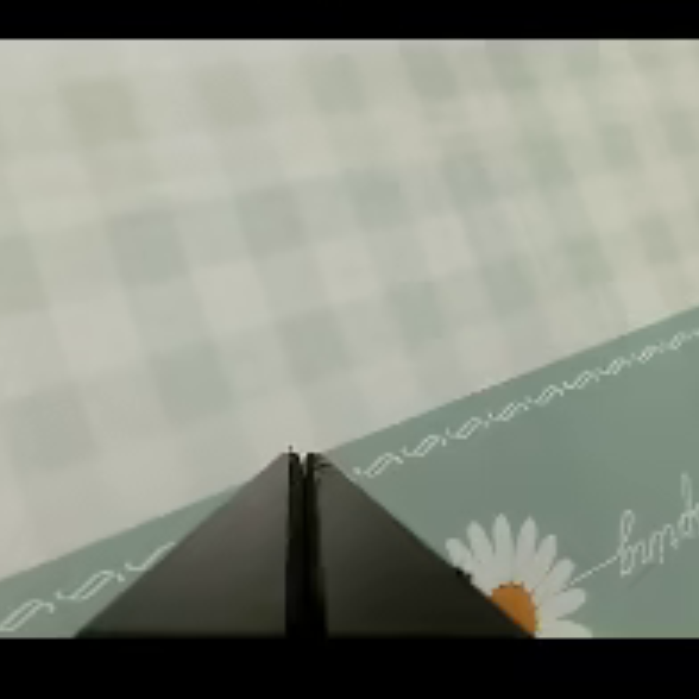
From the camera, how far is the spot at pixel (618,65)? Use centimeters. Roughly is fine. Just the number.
67

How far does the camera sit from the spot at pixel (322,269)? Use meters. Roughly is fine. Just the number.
0.50

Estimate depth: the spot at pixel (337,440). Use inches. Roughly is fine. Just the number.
19

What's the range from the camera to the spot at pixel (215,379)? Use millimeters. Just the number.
456

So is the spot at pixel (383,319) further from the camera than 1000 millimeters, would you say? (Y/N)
N

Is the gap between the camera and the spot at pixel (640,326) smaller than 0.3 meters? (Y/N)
N

